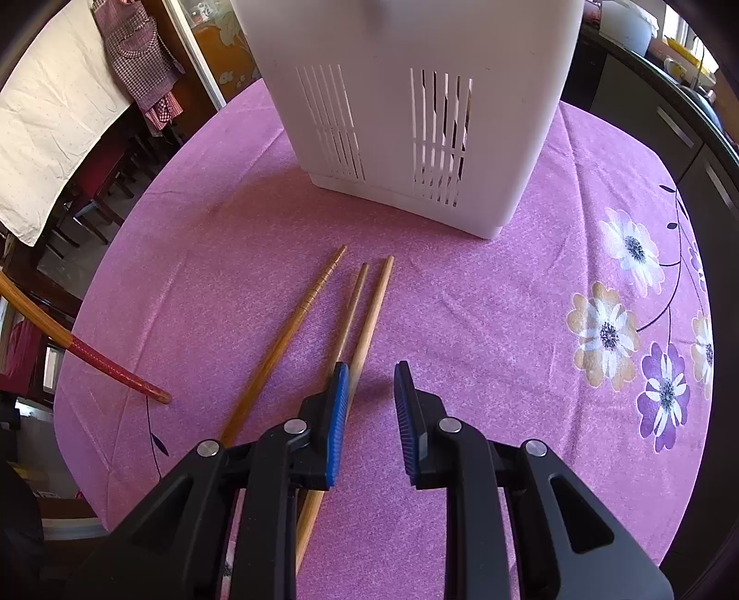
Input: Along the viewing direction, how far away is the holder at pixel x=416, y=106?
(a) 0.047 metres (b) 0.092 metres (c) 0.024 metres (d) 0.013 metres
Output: (b)
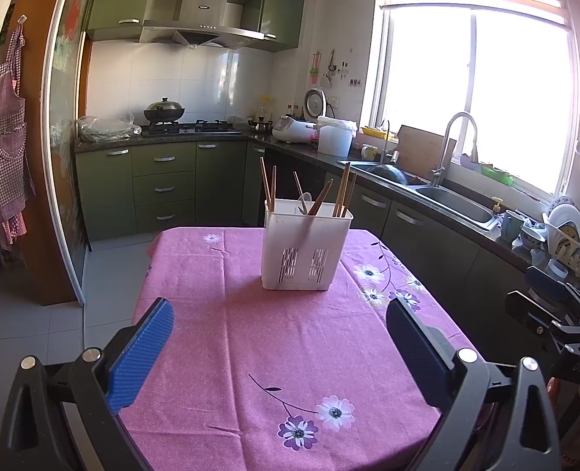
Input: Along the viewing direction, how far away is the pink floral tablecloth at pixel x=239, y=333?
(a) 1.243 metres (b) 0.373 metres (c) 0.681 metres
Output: (b)
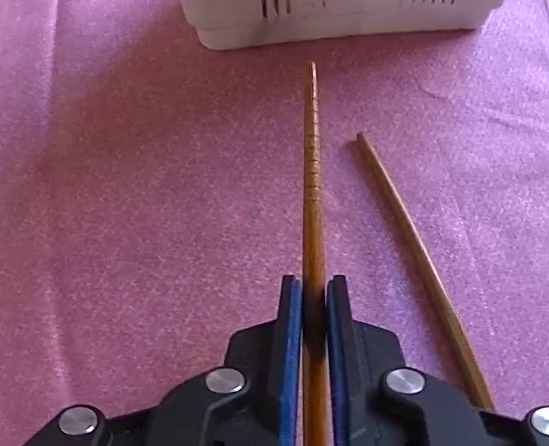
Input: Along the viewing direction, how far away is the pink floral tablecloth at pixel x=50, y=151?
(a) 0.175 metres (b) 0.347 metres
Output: (a)
